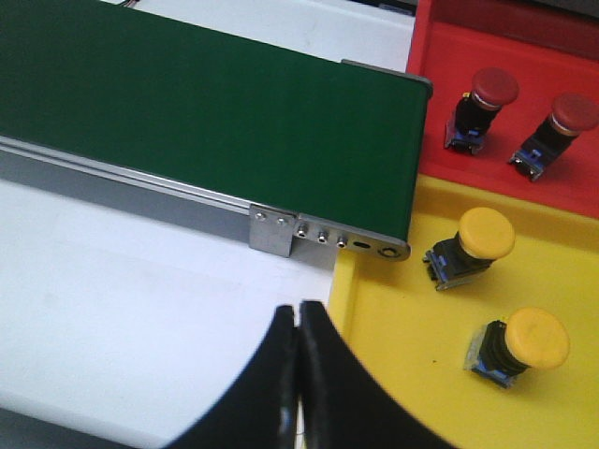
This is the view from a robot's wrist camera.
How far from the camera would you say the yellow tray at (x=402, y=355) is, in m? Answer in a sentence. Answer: It's 0.336 m away.
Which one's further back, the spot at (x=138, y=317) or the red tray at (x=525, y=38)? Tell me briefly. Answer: The red tray at (x=525, y=38).
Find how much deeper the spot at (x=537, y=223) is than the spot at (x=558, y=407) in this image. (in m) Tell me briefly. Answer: Around 0.055 m deeper.
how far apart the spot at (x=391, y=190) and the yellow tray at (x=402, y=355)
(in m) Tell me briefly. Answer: Looks like 0.121 m.
